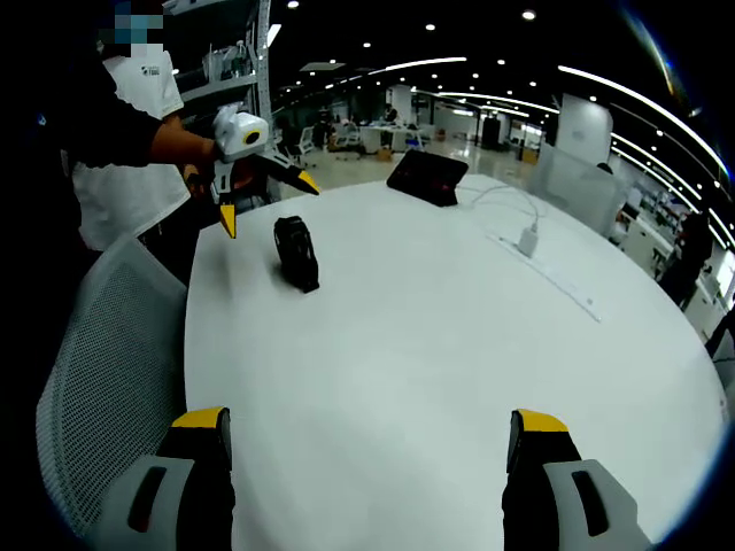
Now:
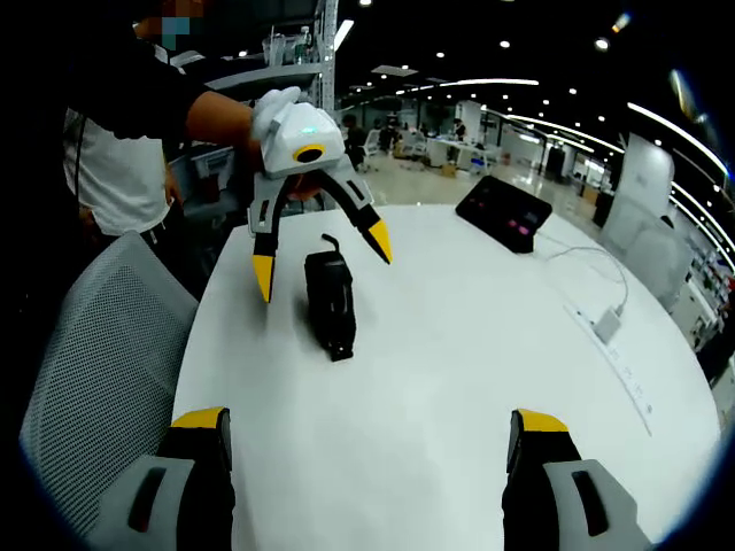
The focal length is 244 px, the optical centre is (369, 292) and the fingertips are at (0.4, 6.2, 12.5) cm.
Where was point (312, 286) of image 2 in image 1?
[281, 241]
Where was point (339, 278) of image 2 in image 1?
[301, 230]
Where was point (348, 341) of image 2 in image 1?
[314, 277]
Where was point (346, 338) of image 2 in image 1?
[312, 273]
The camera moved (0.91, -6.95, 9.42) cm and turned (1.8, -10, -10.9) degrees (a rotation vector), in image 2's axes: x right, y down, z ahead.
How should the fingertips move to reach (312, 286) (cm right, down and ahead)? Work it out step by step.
In image 1: (281, 241)
Lens distortion: too large to triangulate
Estimated depth ~ 24.4 cm
Right of the camera = (x - centre x) * depth / focal length = (312 - 369) * 24.4 / 244 = -5.7 cm
Down from the camera = (y - centre y) * depth / focal length = (286 - 292) * 24.4 / 244 = -0.6 cm
Offset = (right, down, depth) - fingertips = (-5.7, -0.6, 24.4) - (0.4, 6.2, 12.5) = (-6.1, -6.8, 11.9) cm
Is that point where the fingertips would close? no
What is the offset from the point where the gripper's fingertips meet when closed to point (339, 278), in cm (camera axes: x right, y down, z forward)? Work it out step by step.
In image 1: (301, 230)
Lens distortion: too large to triangulate
Estimated depth ~ 23.6 cm
Right of the camera = (x - centre x) * depth / focal length = (339 - 369) * 23.6 / 244 = -2.9 cm
Down from the camera = (y - centre y) * depth / focal length = (278 - 292) * 23.6 / 244 = -1.4 cm
Offset = (right, down, depth) - fingertips = (-2.9, -1.4, 23.6) - (0.4, 6.2, 12.5) = (-3.3, -7.6, 11.1) cm
Is that point where the fingertips would close? no
